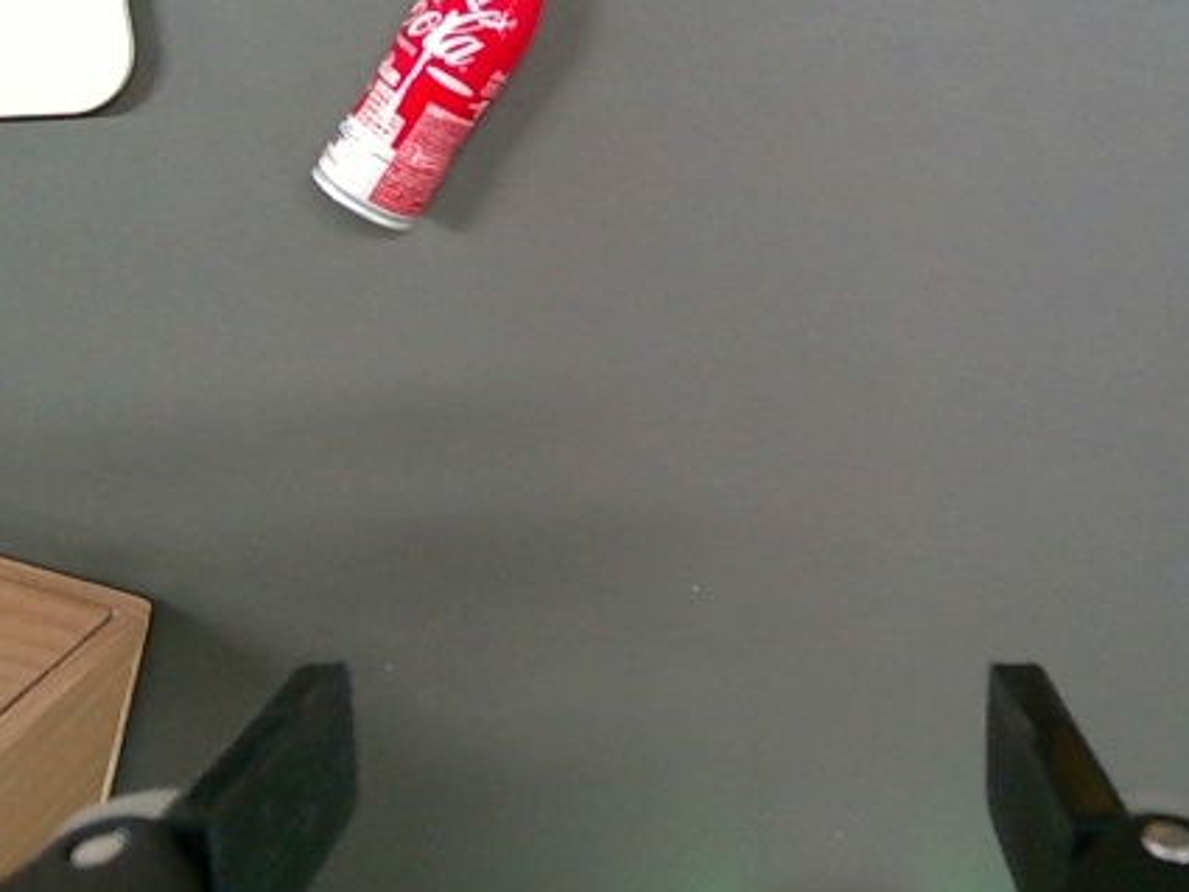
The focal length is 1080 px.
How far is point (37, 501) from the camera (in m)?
0.570
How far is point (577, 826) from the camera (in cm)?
62.5
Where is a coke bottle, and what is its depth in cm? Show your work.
Position in the image: (468, 32)
Endpoints: (415, 7), (511, 68)
Size in pixels = √((511 - 415)² + (68 - 7)²) = 114 px
Physical size ≈ 5.0 cm
Depth = focal length × physical size / size in pixels = 1080 × 5.0 / 114 = 47.4 cm
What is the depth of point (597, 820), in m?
0.624
